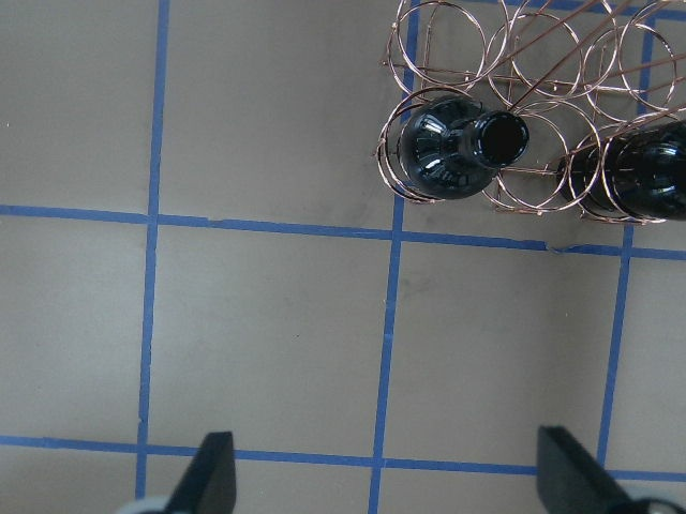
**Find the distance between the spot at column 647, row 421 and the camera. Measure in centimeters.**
52.7 cm

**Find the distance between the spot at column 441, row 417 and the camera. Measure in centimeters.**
52.0 cm

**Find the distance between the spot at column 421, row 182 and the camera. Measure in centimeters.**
34.3 cm

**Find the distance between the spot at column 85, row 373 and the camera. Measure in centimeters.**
50.9 cm

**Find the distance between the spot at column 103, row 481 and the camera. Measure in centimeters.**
51.9 cm

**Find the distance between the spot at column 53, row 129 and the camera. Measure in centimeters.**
48.7 cm

